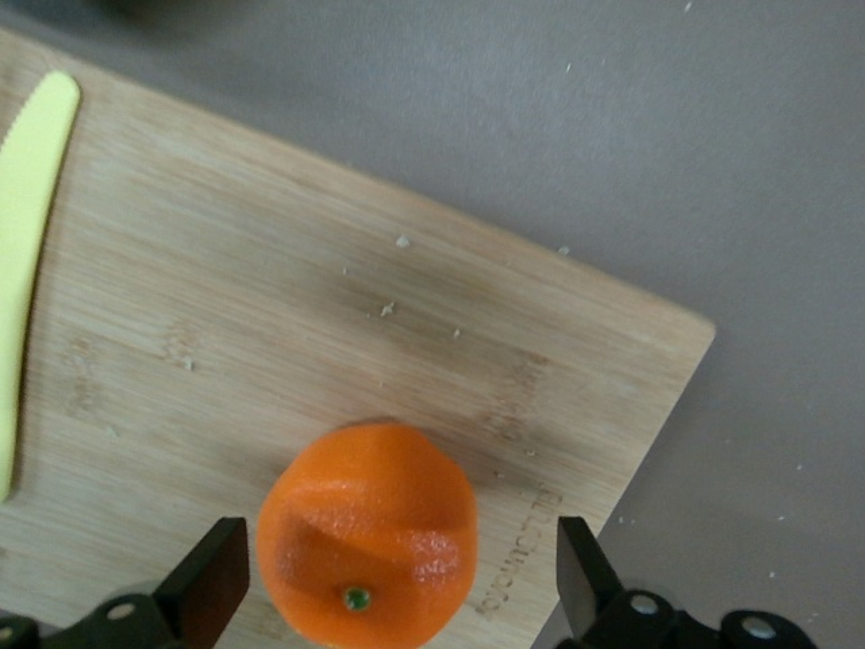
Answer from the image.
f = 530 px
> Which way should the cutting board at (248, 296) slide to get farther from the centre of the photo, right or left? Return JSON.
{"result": "left"}
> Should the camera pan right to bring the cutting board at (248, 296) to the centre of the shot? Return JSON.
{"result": "no"}
